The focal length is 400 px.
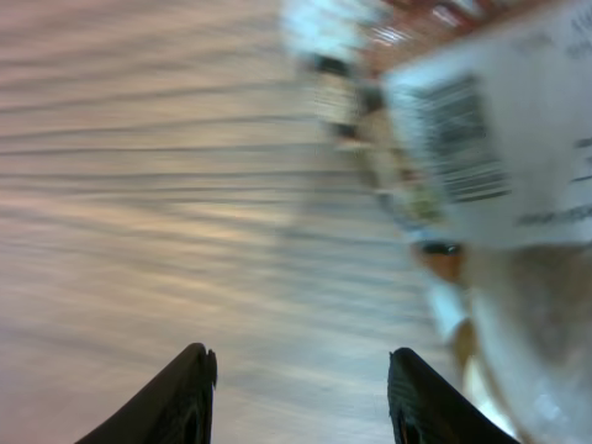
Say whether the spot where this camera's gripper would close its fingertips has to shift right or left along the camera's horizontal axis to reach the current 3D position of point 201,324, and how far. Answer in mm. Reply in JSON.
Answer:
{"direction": "left", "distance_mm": 40}

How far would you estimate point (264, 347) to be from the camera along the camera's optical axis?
0.498 ft

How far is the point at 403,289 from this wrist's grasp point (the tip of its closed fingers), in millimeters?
43

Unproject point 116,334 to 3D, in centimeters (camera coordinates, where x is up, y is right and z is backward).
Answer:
(-4.8, -7.7, -17.4)

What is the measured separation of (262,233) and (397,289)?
46 mm

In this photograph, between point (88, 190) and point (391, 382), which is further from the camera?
point (88, 190)

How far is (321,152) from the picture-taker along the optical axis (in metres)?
0.110

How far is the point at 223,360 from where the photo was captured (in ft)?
0.532

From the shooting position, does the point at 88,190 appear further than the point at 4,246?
No

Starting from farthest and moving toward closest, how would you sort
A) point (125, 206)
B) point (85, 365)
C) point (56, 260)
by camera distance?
point (85, 365)
point (56, 260)
point (125, 206)

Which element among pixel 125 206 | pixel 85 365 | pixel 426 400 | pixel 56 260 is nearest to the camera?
pixel 426 400

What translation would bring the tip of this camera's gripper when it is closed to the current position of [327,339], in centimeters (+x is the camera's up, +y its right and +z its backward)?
(-0.7, 0.8, -4.6)

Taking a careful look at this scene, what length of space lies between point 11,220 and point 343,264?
0.132 metres

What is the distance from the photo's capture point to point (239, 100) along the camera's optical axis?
0.111 m

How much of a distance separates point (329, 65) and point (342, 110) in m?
0.011

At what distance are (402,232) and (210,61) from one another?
0.071 m

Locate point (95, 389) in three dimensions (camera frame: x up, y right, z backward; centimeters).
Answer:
(-8.2, -9.8, -19.9)

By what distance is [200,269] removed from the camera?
14.3 cm

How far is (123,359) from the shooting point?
18.1cm

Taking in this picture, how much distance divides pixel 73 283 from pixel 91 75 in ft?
0.289

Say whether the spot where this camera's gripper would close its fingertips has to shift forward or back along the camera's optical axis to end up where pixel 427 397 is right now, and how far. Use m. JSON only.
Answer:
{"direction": "back", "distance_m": 0.027}

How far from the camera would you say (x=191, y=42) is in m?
0.107

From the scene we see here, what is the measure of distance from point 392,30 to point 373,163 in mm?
33

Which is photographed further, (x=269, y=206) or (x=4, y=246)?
(x=4, y=246)

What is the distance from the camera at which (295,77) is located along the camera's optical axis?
0.338 feet

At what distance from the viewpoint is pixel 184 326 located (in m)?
0.159

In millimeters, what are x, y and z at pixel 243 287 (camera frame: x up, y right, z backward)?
(-23, -18, -141)
